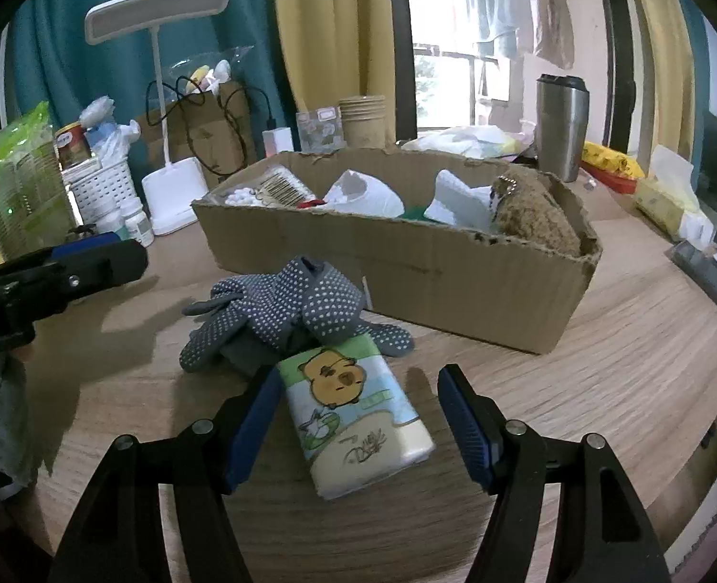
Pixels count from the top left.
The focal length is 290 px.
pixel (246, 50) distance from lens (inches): 12.6
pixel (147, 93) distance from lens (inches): 12.7
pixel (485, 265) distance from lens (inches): 4.7
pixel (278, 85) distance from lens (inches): 15.8
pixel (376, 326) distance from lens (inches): 6.4
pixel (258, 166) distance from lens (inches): 9.9
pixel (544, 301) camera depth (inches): 4.6
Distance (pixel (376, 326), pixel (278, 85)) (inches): 18.4
